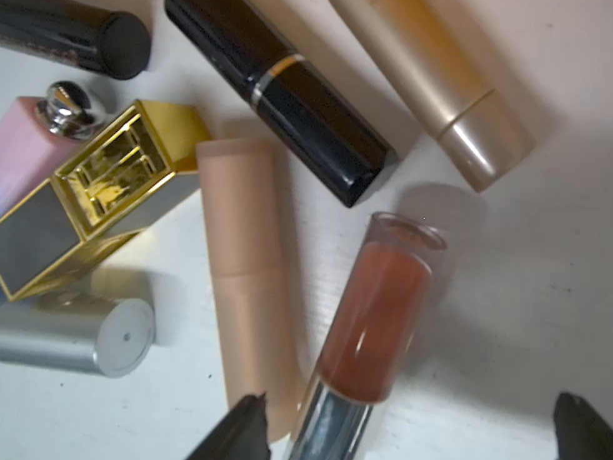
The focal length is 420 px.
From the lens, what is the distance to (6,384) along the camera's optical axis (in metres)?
0.201

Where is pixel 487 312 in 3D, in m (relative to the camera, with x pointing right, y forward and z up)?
(0.053, 0.117, -0.023)

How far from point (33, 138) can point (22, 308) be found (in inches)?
2.07

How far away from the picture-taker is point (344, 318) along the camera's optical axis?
115 millimetres

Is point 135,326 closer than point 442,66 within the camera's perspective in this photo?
No

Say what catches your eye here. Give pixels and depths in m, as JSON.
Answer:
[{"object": "brown lipstick", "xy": [376, 321], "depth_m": 0.110}]

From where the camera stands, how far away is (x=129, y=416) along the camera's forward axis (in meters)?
0.179

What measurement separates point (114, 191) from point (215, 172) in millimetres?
33

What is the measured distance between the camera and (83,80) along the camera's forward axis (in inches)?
6.40

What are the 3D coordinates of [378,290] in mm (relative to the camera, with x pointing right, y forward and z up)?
(19, 109, -14)

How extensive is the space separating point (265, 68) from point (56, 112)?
74mm

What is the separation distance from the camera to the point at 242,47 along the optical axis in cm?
11.6

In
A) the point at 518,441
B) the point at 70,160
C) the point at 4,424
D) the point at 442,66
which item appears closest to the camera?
the point at 442,66

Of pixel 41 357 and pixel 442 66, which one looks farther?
pixel 41 357

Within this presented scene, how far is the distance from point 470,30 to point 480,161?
1.44 inches

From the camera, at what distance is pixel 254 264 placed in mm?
129

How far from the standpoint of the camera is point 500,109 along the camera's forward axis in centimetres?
9.4

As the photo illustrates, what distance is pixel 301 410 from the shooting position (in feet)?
0.418
